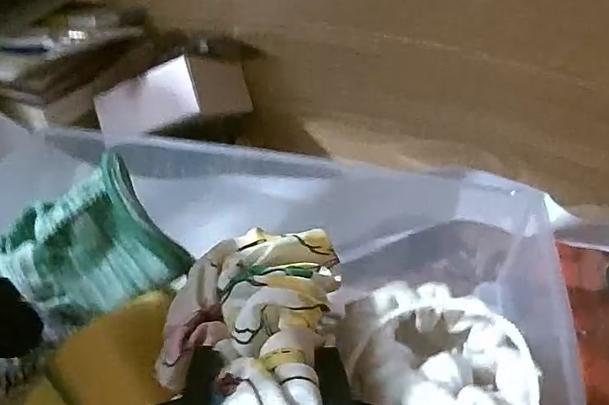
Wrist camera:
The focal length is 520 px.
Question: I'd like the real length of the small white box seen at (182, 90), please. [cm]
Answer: 9.5

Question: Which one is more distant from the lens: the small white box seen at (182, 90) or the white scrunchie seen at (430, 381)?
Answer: small white box

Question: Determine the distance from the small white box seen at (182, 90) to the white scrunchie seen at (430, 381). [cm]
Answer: 21.5

